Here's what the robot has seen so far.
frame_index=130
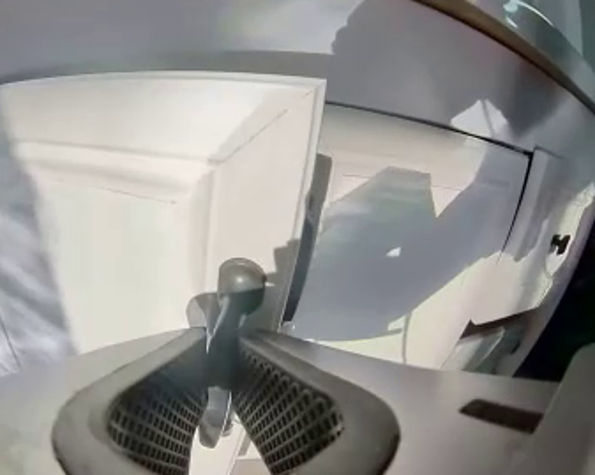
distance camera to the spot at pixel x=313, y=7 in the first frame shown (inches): 5.4
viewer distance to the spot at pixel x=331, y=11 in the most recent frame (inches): 5.6
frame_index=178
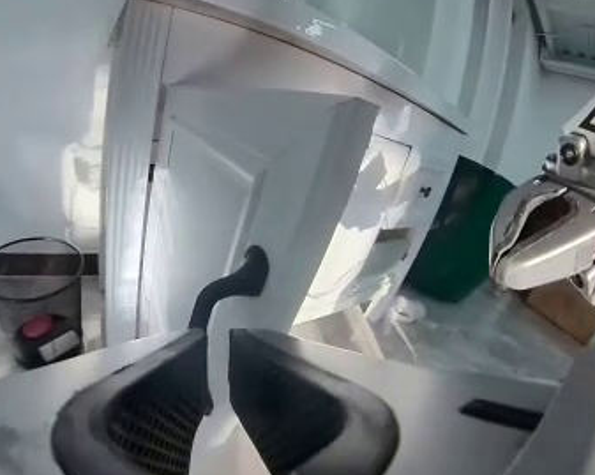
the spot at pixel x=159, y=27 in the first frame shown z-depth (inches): 4.5
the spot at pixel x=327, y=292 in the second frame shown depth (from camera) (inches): 29.5
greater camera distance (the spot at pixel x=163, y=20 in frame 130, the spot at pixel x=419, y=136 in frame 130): spot at pixel x=419, y=136 in frame 130
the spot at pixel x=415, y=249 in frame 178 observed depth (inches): 39.2
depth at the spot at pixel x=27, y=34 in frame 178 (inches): 12.0
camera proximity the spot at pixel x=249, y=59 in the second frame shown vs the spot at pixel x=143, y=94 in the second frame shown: spot at pixel x=143, y=94 in the second frame shown
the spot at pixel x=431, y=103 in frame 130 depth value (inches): 7.8
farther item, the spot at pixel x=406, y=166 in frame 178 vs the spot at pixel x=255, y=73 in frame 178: spot at pixel x=406, y=166 in frame 178
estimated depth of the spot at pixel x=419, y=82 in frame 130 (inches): 7.3
